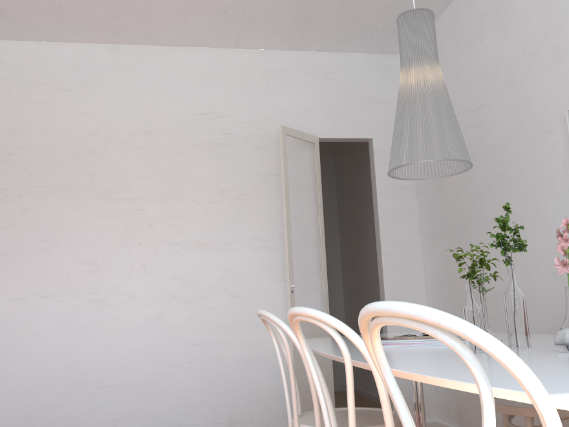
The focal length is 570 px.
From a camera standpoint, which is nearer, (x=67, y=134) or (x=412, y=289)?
(x=67, y=134)

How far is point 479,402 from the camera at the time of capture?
11.9 ft

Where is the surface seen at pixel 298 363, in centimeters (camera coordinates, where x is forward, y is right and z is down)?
(382, 9, 100)

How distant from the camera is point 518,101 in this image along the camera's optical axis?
10.4 ft

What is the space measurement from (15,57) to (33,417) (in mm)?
2485

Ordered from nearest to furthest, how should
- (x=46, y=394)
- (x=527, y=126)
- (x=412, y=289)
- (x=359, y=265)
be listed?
1. (x=527, y=126)
2. (x=46, y=394)
3. (x=412, y=289)
4. (x=359, y=265)

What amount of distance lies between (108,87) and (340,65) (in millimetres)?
1786

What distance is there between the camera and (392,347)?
1.92 meters

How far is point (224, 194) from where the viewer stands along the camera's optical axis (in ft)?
13.8

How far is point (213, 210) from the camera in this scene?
4.16 metres

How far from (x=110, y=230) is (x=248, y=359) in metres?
1.32

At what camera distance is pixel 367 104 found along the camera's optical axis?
178 inches

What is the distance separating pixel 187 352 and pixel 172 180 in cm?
122

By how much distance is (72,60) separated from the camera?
13.6ft

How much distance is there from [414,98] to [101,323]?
279 centimetres

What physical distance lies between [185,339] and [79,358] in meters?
0.70

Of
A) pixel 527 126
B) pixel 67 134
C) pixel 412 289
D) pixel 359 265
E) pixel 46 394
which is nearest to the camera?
pixel 527 126

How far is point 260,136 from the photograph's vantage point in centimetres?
432

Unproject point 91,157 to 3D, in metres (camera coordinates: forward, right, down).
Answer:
(4.07, -1.37, -0.40)

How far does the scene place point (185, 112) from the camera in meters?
4.25

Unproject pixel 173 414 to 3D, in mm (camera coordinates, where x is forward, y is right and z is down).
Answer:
(3873, -750, 1357)

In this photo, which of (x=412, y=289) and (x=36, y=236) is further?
(x=412, y=289)
